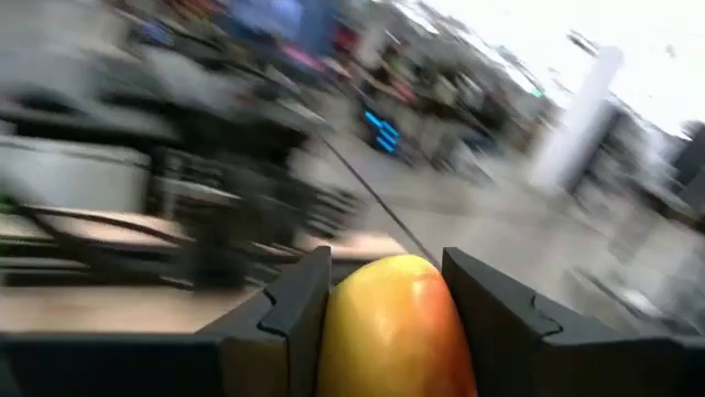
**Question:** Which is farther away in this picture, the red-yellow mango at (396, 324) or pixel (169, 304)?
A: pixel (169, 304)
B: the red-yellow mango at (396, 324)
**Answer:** A

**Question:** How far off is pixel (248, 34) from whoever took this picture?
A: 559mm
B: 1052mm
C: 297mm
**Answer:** B

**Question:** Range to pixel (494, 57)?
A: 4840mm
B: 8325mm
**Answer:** A

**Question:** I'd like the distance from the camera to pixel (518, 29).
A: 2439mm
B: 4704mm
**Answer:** B

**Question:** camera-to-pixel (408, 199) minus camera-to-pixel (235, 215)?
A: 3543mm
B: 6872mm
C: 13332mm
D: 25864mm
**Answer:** A

